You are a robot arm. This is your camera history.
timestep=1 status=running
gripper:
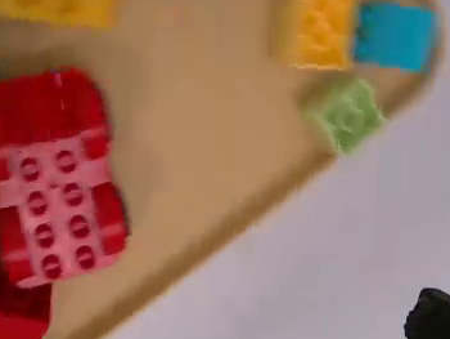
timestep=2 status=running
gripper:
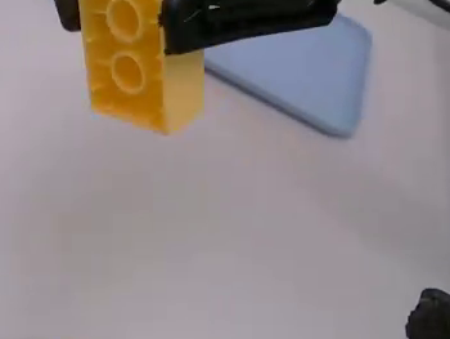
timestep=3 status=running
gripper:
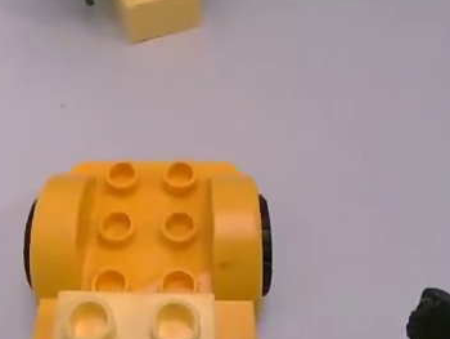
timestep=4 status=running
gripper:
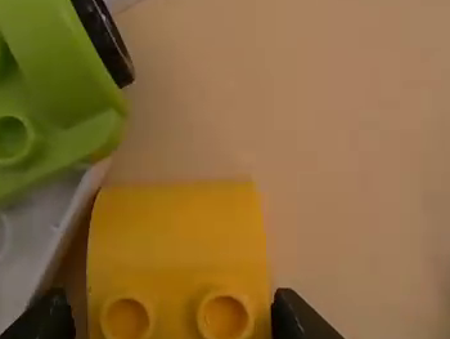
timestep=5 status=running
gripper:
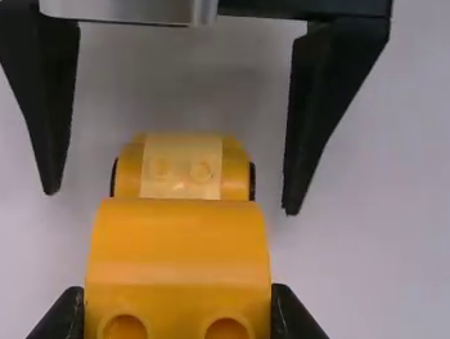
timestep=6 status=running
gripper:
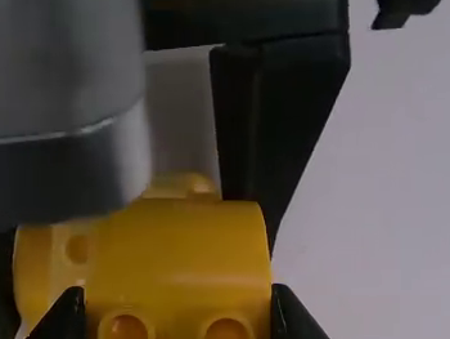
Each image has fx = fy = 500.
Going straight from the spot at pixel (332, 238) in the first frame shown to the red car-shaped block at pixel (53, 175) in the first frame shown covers 183 mm.
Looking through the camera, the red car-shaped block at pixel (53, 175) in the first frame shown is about 213 mm away.
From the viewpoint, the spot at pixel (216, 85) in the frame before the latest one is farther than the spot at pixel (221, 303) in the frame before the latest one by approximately 169 mm.
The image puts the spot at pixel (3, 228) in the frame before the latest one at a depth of 226 mm.
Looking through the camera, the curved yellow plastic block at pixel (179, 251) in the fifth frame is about 89 mm away.
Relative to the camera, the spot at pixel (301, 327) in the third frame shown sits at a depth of 139 mm.
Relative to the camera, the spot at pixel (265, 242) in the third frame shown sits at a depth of 124 mm.
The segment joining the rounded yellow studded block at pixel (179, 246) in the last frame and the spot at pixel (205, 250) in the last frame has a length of 5 mm.
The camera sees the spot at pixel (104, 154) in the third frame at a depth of 170 mm.
